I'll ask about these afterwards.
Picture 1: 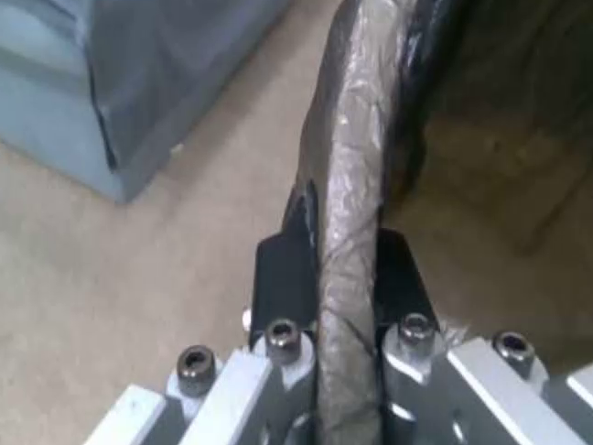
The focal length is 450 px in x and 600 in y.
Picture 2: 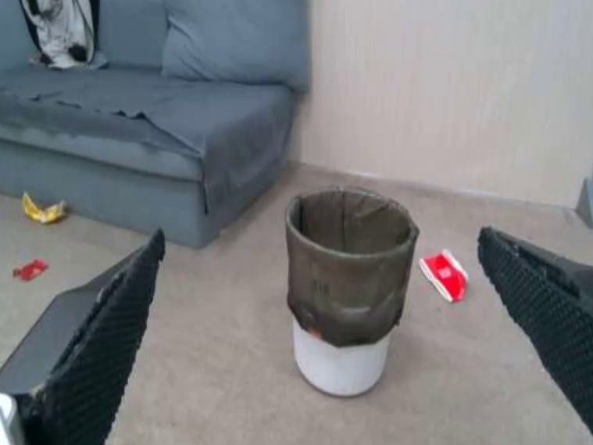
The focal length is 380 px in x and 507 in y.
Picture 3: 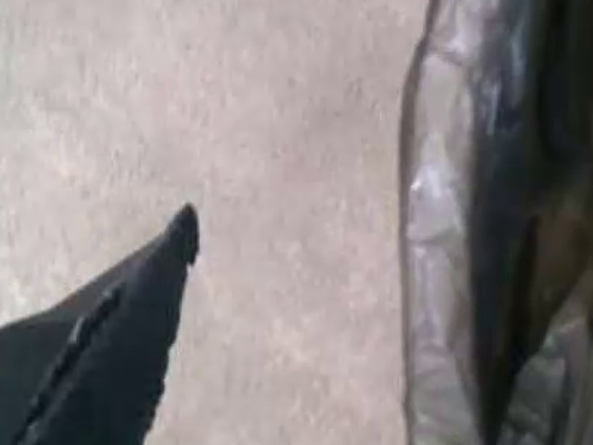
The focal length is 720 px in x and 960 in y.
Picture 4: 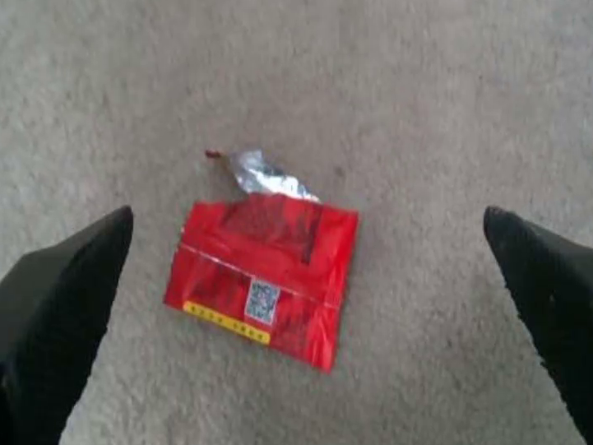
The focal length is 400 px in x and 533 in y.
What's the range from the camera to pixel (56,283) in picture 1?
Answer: 60.8 cm.
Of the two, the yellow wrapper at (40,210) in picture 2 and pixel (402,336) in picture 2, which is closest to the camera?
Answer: Pixel (402,336) in picture 2.
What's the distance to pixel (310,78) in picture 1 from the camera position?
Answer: 90.3 cm.
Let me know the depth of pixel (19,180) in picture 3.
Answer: 42.7 cm.
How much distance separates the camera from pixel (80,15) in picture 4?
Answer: 20.5 cm.
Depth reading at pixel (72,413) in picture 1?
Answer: 51.1 cm.
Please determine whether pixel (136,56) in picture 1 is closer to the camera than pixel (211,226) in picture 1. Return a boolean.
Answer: True
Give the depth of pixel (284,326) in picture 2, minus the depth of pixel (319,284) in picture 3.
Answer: 56.4 cm.
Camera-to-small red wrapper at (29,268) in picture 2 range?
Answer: 107.2 cm.
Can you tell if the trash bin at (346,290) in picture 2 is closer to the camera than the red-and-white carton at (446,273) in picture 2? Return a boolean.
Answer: True
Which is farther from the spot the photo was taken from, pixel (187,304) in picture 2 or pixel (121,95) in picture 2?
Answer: Pixel (121,95) in picture 2.
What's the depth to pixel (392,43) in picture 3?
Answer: 43.7 cm.
